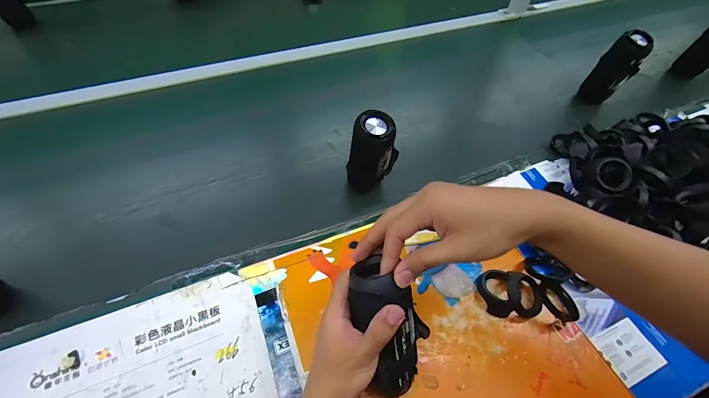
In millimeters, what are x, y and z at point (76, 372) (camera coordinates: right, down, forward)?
(-342, 213, 394)

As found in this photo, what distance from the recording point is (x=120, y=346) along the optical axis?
41.3cm

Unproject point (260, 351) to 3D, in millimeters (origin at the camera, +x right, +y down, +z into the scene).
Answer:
(-122, 198, 415)

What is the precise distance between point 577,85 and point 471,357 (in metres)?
0.745

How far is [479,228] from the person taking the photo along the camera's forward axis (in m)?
0.282

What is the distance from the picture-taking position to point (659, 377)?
0.411 meters

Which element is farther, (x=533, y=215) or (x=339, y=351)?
(x=339, y=351)

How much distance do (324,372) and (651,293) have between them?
0.305 meters

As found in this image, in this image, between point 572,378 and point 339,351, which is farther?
point 572,378

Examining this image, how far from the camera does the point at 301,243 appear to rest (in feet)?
1.661

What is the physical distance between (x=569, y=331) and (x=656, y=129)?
489 mm

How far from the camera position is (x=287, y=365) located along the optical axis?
0.408 metres

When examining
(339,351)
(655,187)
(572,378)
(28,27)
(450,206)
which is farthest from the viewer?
(28,27)

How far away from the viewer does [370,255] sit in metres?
0.355

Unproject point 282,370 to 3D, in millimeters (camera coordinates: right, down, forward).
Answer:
(-90, 217, 405)

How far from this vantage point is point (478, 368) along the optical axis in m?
0.414

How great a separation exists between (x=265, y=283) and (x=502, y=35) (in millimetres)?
988

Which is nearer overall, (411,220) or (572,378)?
(411,220)

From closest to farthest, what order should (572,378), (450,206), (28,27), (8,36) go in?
1. (450,206)
2. (572,378)
3. (28,27)
4. (8,36)

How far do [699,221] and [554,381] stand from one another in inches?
14.09

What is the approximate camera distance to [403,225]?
0.303 meters

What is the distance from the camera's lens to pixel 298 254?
49.6 centimetres

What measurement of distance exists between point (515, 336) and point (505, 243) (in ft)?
0.769
